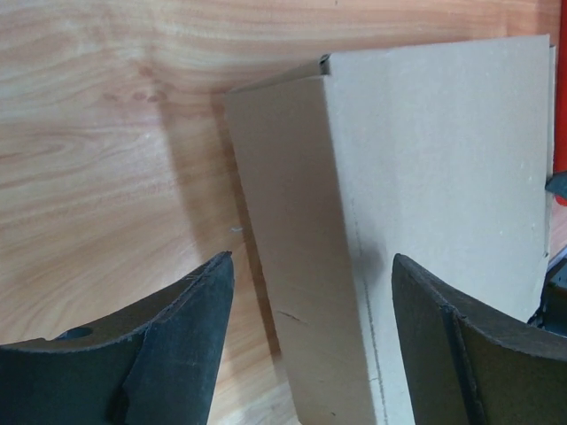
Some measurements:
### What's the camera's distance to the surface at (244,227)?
20.8 centimetres

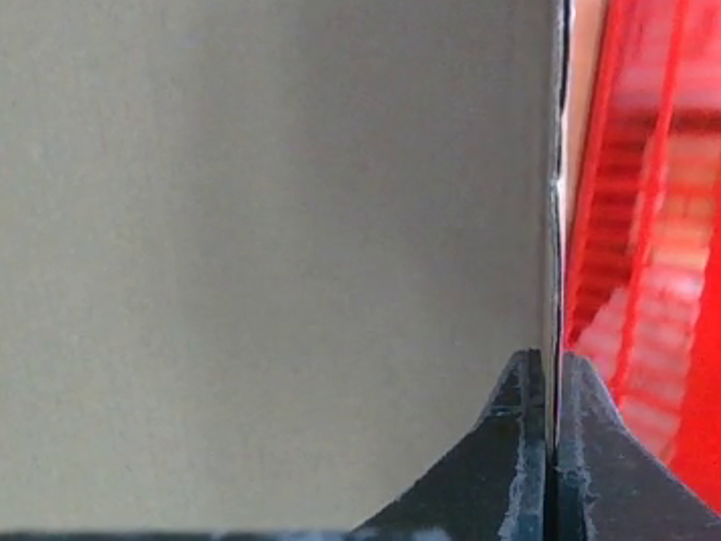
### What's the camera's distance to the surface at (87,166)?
24.3 centimetres

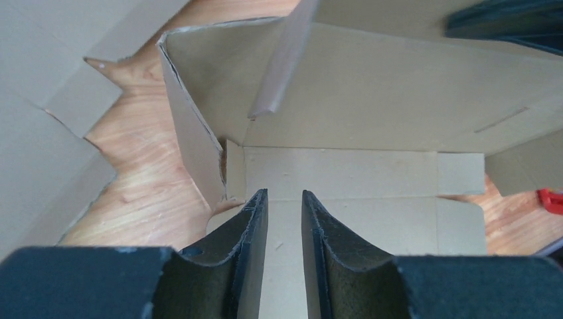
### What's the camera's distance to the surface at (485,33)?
13.2 centimetres

